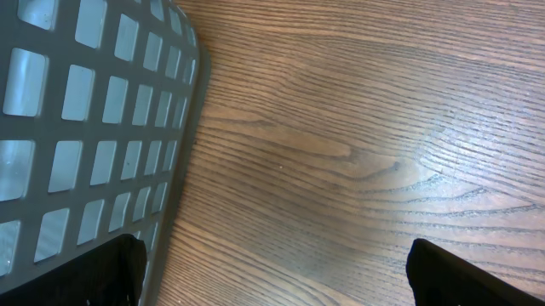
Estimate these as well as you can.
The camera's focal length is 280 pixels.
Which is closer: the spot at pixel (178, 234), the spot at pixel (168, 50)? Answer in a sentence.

The spot at pixel (168, 50) sits closer.

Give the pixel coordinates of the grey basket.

(85, 127)

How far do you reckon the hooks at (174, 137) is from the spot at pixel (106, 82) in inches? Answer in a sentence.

I can't see the hooks here.

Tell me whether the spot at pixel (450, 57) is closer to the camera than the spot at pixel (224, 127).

yes

